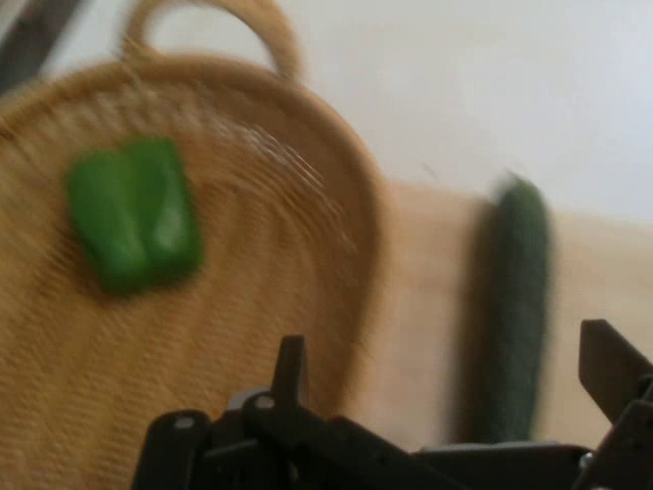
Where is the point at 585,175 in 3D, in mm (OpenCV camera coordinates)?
(163, -44, 391)

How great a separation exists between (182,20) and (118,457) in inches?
11.95

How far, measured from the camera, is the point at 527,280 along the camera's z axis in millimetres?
346

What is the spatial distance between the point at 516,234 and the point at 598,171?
8.2cm

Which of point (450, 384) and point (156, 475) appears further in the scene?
point (450, 384)

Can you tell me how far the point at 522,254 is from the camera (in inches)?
13.85

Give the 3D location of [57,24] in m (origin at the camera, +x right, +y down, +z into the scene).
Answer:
(-0.200, -0.165, 0.465)

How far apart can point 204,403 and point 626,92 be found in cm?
33.4

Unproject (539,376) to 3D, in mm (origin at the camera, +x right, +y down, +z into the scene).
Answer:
(114, 71, 333)

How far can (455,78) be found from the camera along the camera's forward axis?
426 mm

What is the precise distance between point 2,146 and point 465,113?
0.937 ft

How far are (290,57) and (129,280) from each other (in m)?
0.15

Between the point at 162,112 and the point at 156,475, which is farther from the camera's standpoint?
the point at 162,112

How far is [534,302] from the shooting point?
0.34 meters

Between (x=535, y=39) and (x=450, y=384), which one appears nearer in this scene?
(x=450, y=384)

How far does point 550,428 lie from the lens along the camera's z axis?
1.086 feet

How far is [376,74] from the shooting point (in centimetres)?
43.0

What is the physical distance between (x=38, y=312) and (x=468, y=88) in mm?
308

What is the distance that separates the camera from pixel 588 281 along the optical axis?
14.32 inches

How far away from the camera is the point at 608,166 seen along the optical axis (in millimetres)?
393

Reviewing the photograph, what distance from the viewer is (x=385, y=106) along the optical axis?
0.42 metres

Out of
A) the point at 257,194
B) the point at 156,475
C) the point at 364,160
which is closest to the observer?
the point at 156,475

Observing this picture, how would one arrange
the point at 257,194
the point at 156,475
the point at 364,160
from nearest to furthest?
the point at 156,475
the point at 364,160
the point at 257,194
